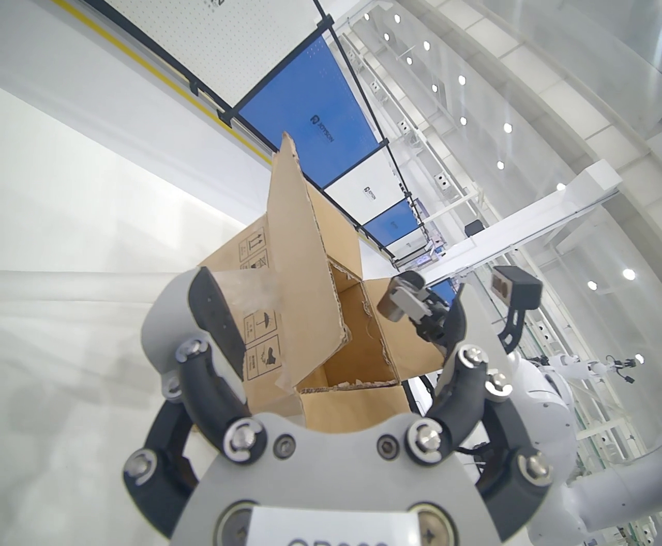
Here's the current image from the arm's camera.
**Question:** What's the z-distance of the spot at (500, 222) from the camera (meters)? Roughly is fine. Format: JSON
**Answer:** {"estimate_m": 6.02}

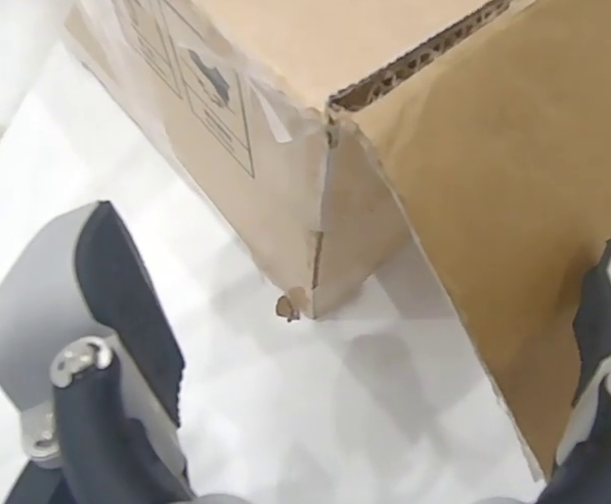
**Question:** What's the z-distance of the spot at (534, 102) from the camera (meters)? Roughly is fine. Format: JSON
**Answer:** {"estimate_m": 0.11}

